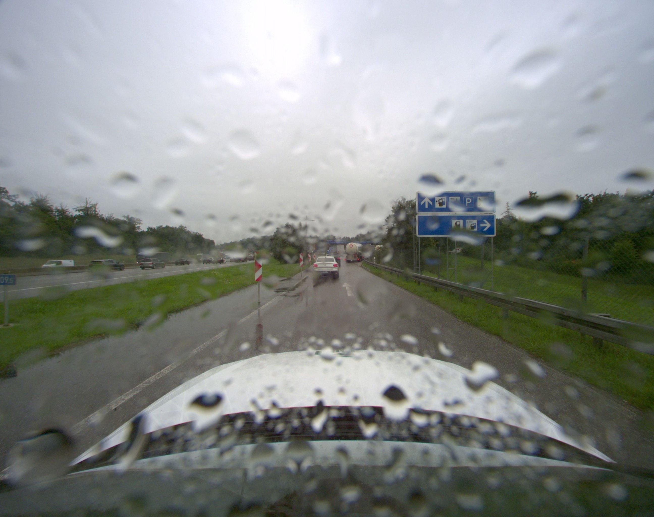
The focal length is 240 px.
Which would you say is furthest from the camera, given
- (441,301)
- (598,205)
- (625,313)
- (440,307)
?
(598,205)

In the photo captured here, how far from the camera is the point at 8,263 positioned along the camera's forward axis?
175 feet

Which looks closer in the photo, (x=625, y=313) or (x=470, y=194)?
(x=470, y=194)

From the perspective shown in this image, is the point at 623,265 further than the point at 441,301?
Yes

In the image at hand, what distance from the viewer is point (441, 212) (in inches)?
548

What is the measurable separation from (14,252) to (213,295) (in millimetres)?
92414

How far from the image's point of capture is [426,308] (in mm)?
7111

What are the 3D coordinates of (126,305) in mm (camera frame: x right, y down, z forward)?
(-6751, 1563, 8048)

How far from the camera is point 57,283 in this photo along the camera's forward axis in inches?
246

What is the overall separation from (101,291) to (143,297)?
1578 mm

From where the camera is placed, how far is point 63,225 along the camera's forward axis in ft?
262

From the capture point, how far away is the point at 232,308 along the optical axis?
8.09 m

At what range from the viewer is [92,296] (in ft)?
29.6

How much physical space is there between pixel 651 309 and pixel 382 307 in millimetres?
37252

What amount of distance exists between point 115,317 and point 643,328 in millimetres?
36896

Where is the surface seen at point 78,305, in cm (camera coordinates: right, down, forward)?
(-808, 151, 780)

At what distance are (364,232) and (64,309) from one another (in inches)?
1434

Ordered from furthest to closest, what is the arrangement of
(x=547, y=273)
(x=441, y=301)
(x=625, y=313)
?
(x=547, y=273)
(x=625, y=313)
(x=441, y=301)

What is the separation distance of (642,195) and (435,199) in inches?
3403

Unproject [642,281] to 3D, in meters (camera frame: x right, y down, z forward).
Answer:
(43.91, 3.43, 34.58)

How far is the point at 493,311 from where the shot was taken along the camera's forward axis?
6294 millimetres

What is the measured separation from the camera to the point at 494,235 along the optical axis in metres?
13.9

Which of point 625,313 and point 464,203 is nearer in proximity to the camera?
point 464,203
